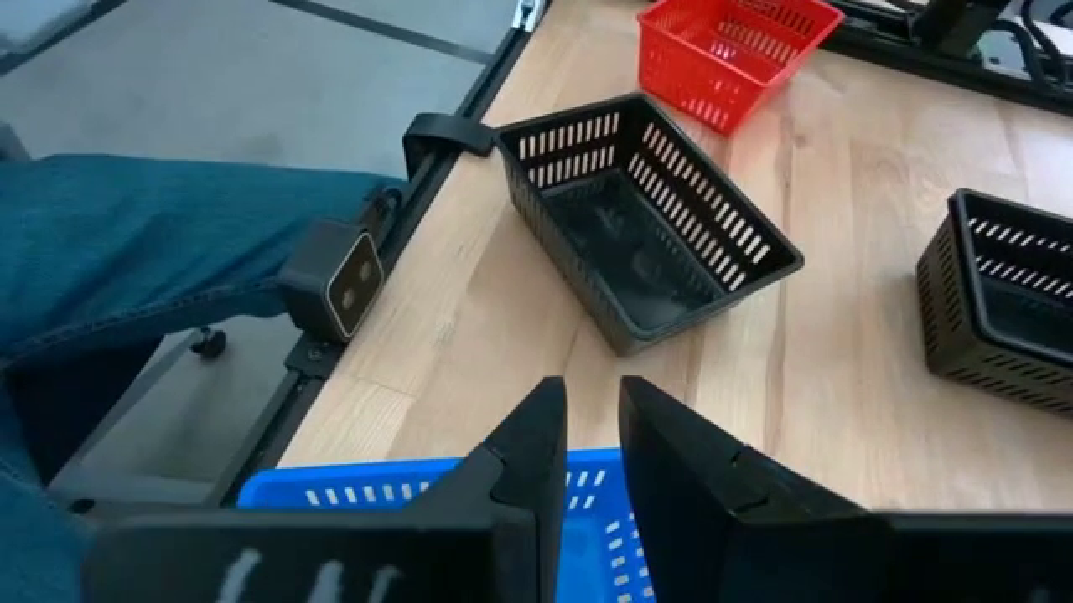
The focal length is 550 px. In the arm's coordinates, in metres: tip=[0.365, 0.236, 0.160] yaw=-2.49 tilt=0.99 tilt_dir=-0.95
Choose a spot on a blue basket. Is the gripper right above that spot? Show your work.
Blue basket: pixel (601, 558)
Spot straight below the gripper: (542, 562)
Offset right in the picture ≈ 0.025 m
Offset up in the picture ≈ 0.002 m
Picture right, in the arm's axes = (cos(yaw), sin(yaw)) = (cos(-2.49), sin(-2.49)) = (-0.795, -0.606)
Picture up, in the arm's axes = (-sin(yaw), cos(yaw)) = (0.606, -0.795)
Move = offset right * picture right + offset up * picture up = 0.025 * (-0.795, -0.606) + 0.002 * (0.606, -0.795) = (-0.019, -0.017) m
Goal = tip + move = (0.365, 0.236) + (-0.019, -0.017) = (0.346, 0.219) m
Length of the move = sqrt((-0.019)^2 + (-0.017)^2) = 0.025 m
Lined up (within 0.02 m)? 0.025 >= 0.02, so no
